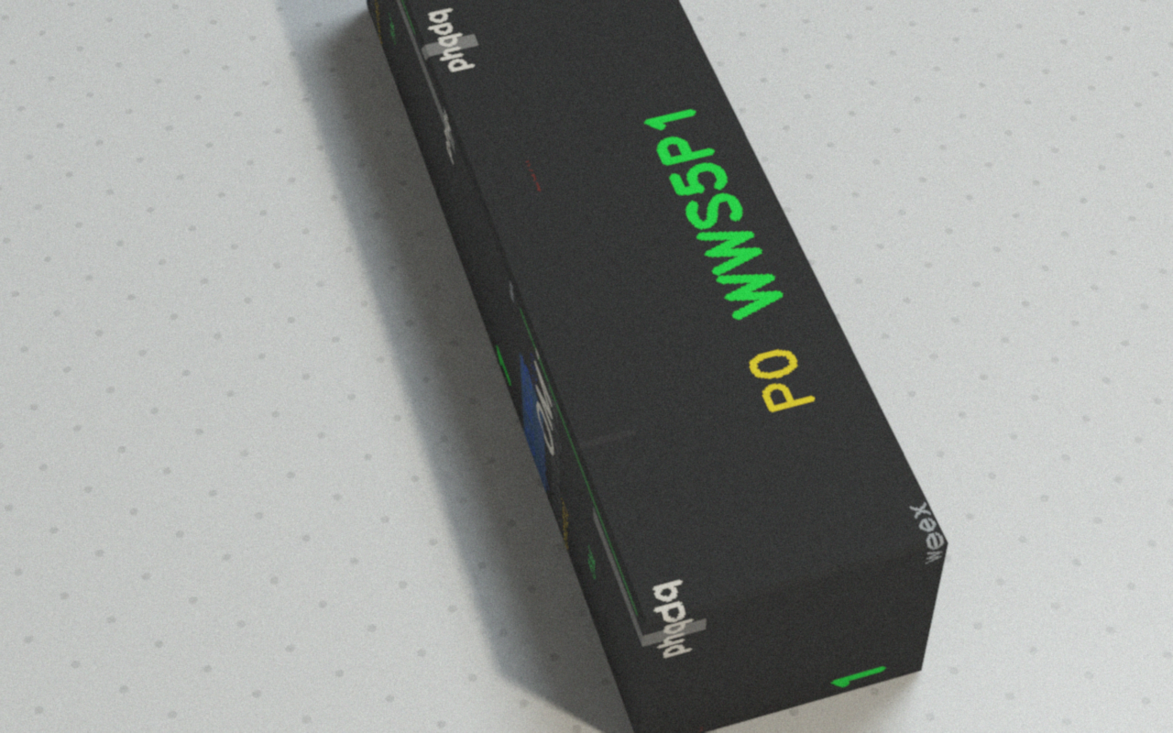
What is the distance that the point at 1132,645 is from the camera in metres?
0.378

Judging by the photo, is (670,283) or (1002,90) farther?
(1002,90)

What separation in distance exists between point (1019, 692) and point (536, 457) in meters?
0.093

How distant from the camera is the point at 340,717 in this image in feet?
1.217

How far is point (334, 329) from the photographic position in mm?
422

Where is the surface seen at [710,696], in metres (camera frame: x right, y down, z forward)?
(0.020, 0.053, 0.358)

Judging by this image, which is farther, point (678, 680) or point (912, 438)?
point (912, 438)

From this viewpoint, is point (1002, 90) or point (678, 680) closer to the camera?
point (678, 680)

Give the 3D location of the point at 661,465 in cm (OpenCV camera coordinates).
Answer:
(1.2, 1.6, 35.2)

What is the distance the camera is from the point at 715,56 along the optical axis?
467 millimetres

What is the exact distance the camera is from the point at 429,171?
44.4 cm

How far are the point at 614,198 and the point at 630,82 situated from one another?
1.12 inches

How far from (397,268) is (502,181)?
4.9 cm

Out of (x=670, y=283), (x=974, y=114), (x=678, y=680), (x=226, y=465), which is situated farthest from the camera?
(x=974, y=114)

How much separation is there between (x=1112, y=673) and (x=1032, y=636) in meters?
0.015

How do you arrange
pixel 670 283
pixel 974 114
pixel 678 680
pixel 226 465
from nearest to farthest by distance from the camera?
pixel 678 680
pixel 670 283
pixel 226 465
pixel 974 114

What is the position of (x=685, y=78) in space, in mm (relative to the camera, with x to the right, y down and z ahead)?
(18, -53, 406)

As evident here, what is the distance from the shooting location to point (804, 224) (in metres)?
0.437

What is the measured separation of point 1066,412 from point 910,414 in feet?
0.094

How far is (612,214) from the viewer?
38.5 centimetres

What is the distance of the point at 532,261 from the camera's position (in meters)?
0.379

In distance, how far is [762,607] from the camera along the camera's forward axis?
341 millimetres

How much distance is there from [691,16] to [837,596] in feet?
0.559
